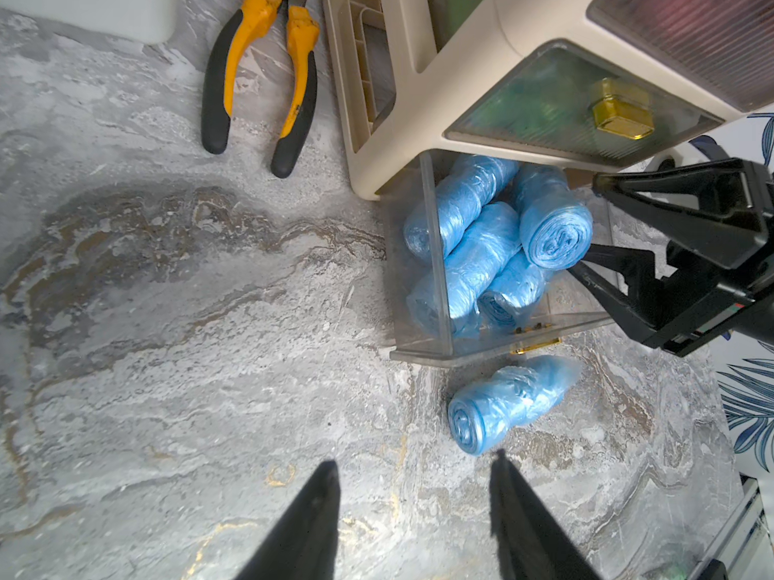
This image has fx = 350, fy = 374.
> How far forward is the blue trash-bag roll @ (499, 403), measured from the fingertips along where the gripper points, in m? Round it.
The fingertips would draw level with the blue trash-bag roll @ (499, 403) after a forward move of 0.11 m.
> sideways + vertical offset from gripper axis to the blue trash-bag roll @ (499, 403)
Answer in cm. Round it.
To center the blue trash-bag roll @ (499, 403) on the tool axis, the gripper moves 5 cm to the right and 8 cm down.
